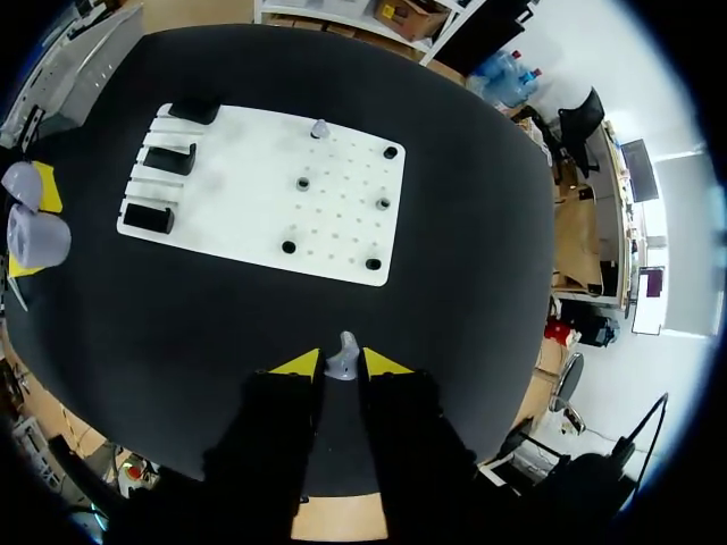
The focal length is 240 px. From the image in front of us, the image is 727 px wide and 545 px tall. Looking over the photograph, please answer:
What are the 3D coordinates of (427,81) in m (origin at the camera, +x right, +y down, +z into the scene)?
(0.116, -0.273, 0.265)

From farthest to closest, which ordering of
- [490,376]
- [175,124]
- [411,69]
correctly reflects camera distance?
[490,376] → [411,69] → [175,124]

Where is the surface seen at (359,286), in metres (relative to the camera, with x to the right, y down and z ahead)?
(0.010, 0.022, 0.237)

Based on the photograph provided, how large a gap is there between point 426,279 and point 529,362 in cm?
31.1

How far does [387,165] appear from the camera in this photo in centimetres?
23.7

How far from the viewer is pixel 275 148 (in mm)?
208

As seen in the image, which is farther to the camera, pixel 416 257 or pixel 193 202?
pixel 416 257

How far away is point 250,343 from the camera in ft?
0.688

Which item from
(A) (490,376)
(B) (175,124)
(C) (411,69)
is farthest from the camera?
(A) (490,376)

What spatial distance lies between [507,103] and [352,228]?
1.745 m

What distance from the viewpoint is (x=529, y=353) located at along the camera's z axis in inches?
12.83

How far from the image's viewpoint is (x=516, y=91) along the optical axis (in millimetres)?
959

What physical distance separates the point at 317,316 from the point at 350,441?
6.68 inches

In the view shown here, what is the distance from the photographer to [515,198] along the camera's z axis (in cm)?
30.5

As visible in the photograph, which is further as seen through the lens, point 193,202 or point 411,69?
point 411,69

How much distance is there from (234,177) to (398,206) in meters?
0.168

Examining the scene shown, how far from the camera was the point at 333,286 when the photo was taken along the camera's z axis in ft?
0.756

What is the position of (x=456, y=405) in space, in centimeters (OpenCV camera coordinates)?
(15.3, 20.2, 27.6)

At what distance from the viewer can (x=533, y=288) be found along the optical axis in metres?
0.320

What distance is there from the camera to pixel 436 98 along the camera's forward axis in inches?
10.53

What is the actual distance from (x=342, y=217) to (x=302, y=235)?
0.042 meters

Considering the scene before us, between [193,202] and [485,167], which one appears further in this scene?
[485,167]

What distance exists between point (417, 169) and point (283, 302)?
20.6 cm
